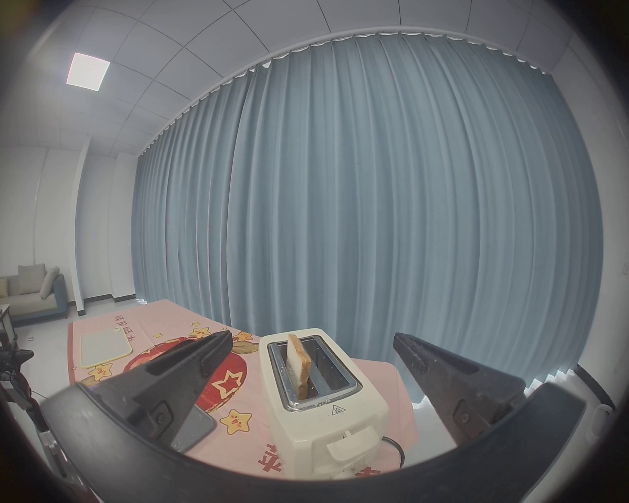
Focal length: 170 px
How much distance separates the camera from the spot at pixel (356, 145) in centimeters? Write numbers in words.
ninety centimetres

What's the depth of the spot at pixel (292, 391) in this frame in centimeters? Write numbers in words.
seventeen centimetres

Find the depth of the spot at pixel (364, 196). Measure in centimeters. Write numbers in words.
eighty-nine centimetres

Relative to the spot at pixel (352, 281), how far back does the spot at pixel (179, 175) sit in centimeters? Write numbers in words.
fifty-six centimetres

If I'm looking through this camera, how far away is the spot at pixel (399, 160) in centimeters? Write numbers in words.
eighty-one centimetres

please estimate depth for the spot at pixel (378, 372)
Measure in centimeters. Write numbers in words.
thirty-seven centimetres

